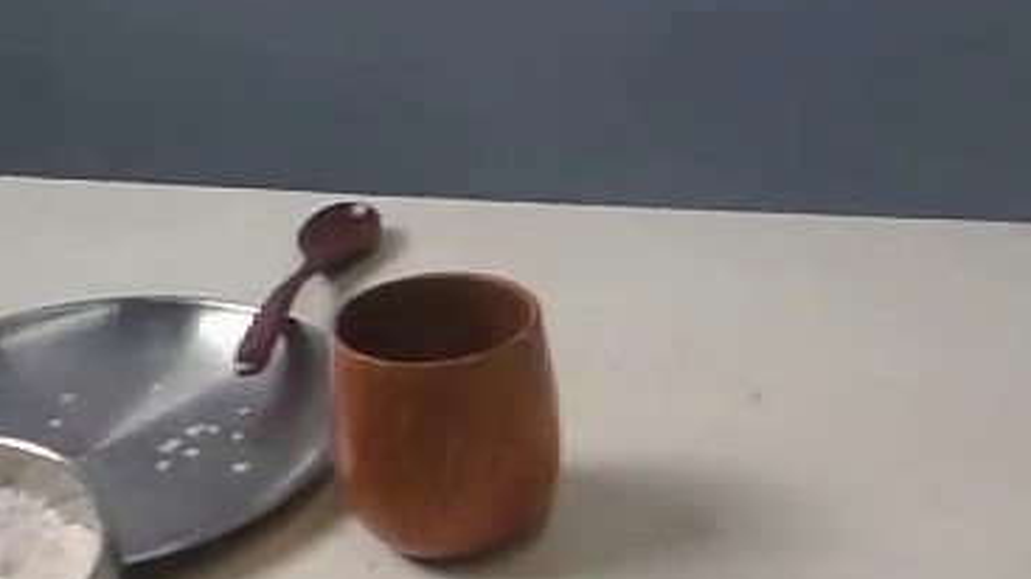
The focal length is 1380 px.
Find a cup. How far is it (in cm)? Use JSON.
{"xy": [442, 369], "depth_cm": 40.0}
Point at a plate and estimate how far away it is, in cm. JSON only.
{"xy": [125, 383], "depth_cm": 55.3}
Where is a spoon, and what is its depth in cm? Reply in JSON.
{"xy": [344, 234], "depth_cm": 65.8}
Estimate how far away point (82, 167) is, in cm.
108.7
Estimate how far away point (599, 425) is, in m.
0.519
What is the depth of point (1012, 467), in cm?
48.0
